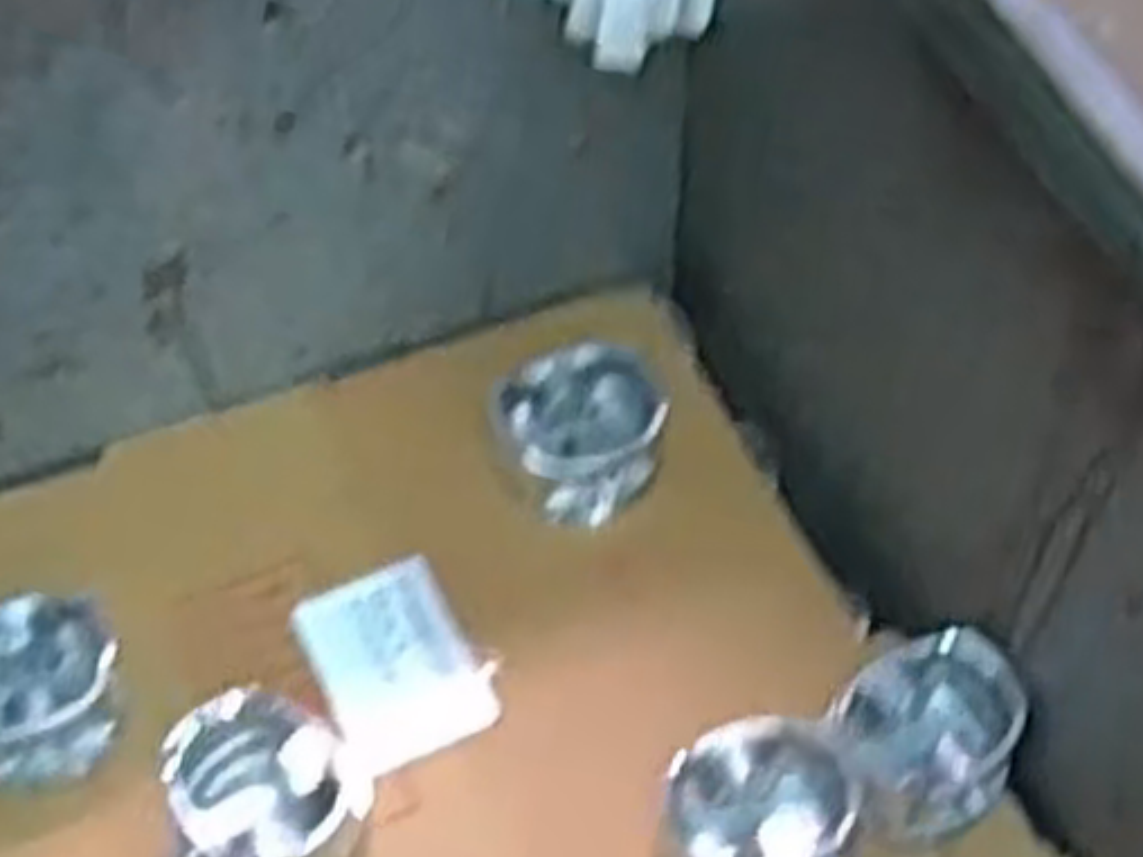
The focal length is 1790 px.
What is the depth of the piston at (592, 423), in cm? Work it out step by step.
Edges: (582, 340), (582, 529)
Actual size ≈ 8.7 cm
Size in the image = 529 - 340 = 189 px
Distance = focal length · actual size / size in the image = 1790 · 8.7 / 189 = 82.4 cm
